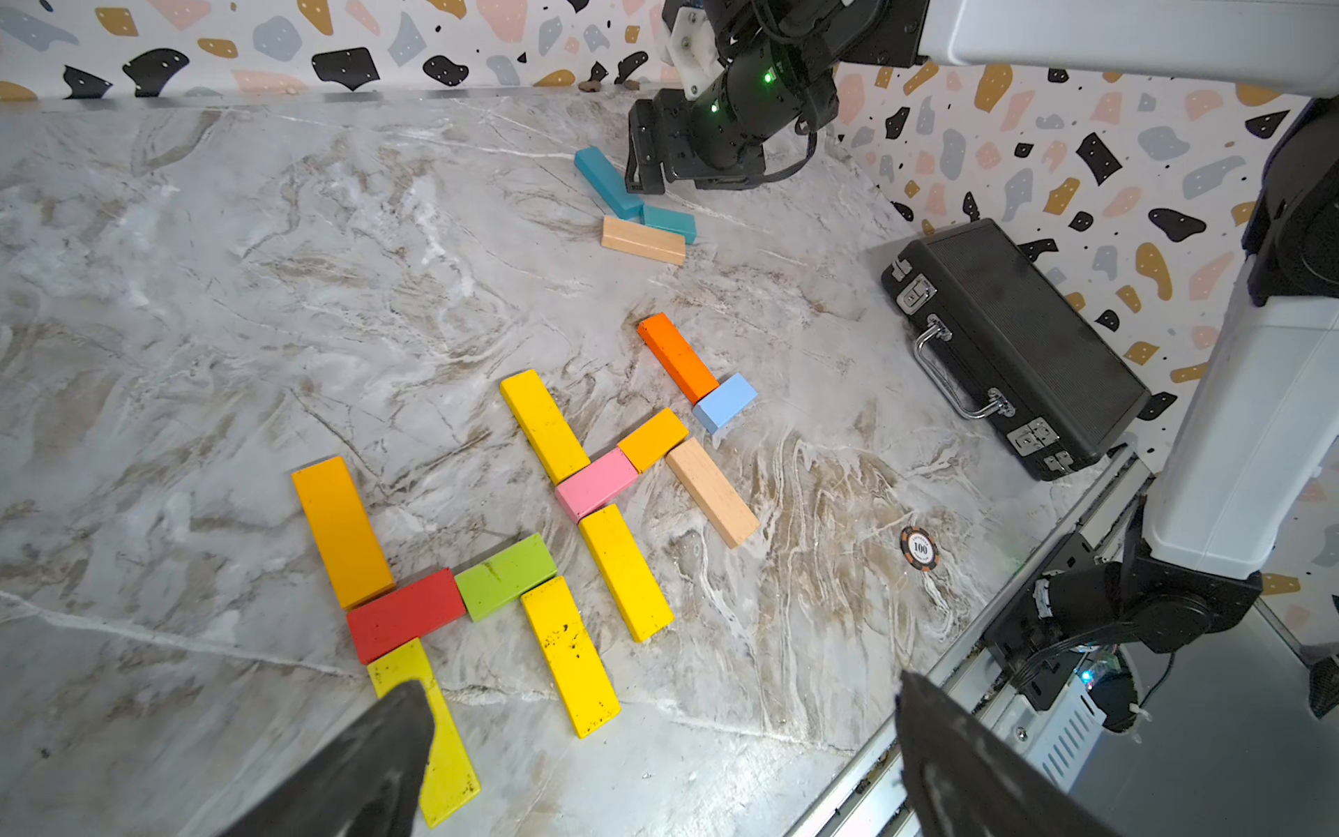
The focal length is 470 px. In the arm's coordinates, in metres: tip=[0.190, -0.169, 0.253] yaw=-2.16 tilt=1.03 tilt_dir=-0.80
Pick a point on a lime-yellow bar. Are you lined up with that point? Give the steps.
Lime-yellow bar: at (450, 762)
Where the gripper would land if lowered vertically: (541, 719)
Offset right in the picture ≈ -0.049 m
Offset up in the picture ≈ -0.019 m
Picture right, in the arm's axes = (cos(yaw), sin(yaw)) = (cos(-2.16), sin(-2.16)) = (-0.556, -0.831)
Picture up, in the arm's axes = (-sin(yaw), cos(yaw)) = (0.831, -0.556)
Move = offset right × picture right + offset up × picture up = -0.049 × (-0.556, -0.831) + (-0.019) × (0.831, -0.556) = (0.011, 0.051) m
Target = tip + move = (0.190, -0.169) + (0.011, 0.051) = (0.201, -0.118) m
Distance to move = √(0.011² + 0.051²) = 0.052 m
Lined up (within 0.02 m)? 0.052 ≥ 0.02, so no
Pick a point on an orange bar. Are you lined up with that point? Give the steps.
Orange bar: at (342, 528)
Where the gripper would land if lowered vertically: (541, 719)
Offset right in the picture ≈ -0.136 m
Offset up in the picture ≈ 0.099 m
Picture right, in the arm's axes = (cos(yaw), sin(yaw)) = (cos(-2.16), sin(-2.16)) = (-0.556, -0.831)
Picture up, in the arm's axes = (-sin(yaw), cos(yaw)) = (0.831, -0.556)
Move = offset right × picture right + offset up × picture up = -0.136 × (-0.556, -0.831) + 0.099 × (0.831, -0.556) = (0.158, 0.058) m
Target = tip + move = (0.190, -0.169) + (0.158, 0.058) = (0.348, -0.111) m
Distance to move = √(0.158² + 0.058²) = 0.168 m
Lined up (within 0.02 m)? 0.168 ≥ 0.02, so no
